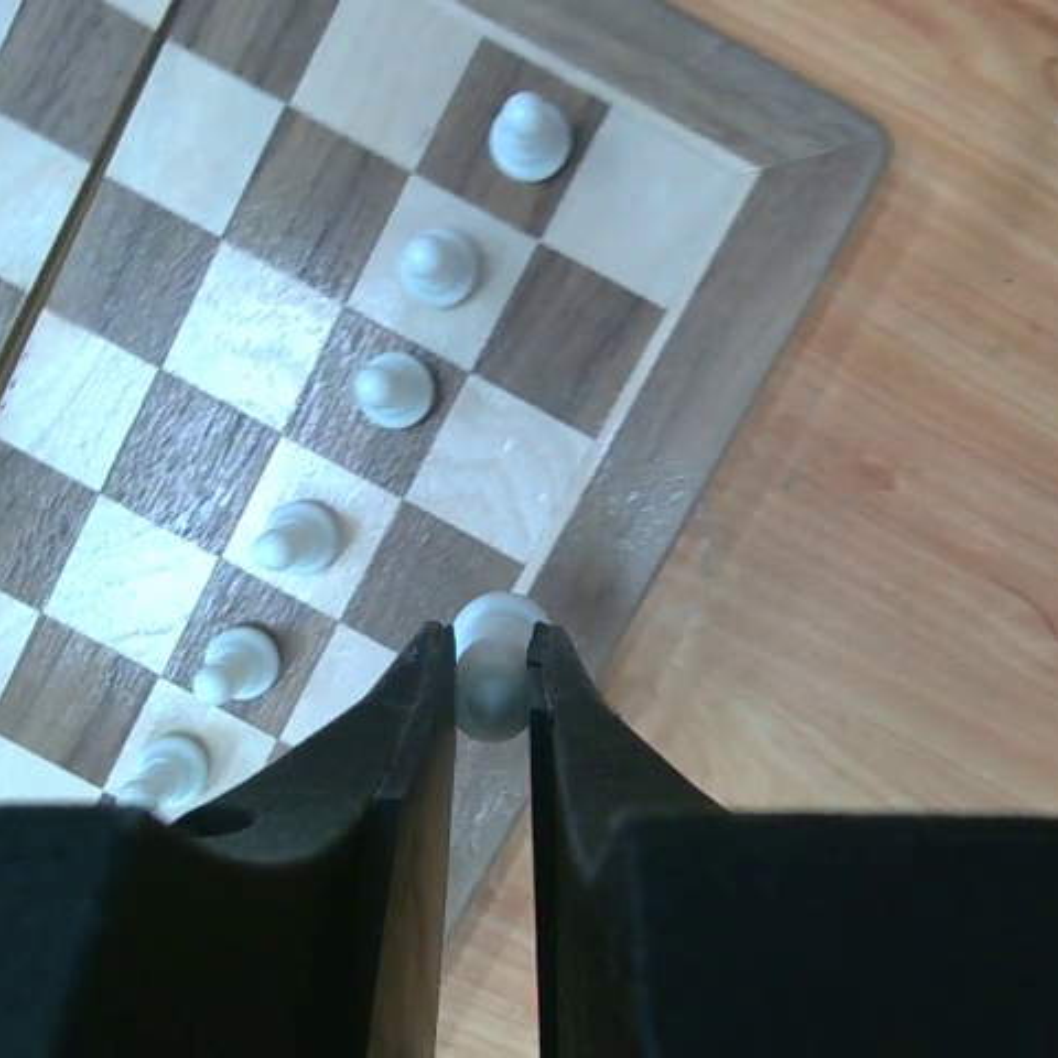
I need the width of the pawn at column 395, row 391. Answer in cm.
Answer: Close to 1.6 cm.
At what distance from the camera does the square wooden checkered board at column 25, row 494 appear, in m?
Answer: That's 0.206 m.
